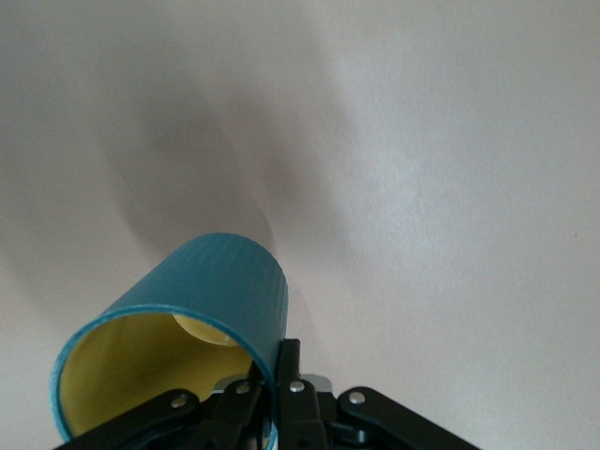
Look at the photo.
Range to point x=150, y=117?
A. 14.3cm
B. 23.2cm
B
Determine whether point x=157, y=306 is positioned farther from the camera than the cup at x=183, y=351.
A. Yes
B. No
B
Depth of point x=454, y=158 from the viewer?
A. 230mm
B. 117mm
A
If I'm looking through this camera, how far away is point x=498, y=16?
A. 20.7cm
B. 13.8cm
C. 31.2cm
A
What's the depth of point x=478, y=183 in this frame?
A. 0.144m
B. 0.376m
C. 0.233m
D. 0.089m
C
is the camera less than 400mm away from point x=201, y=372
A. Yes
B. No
A
